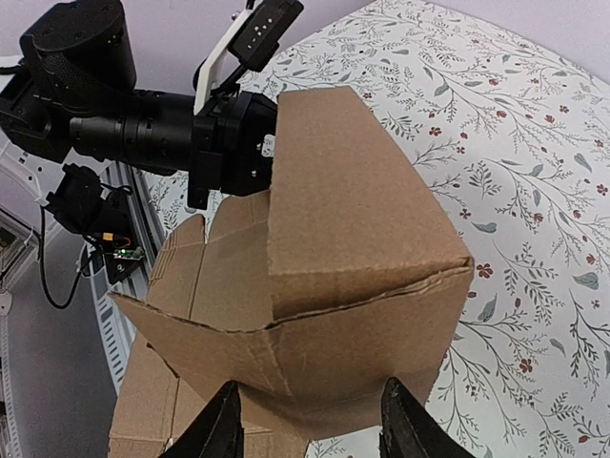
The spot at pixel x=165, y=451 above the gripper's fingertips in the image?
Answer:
no
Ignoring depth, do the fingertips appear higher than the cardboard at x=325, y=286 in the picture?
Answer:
no
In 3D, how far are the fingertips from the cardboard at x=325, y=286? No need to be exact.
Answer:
roughly 5 cm
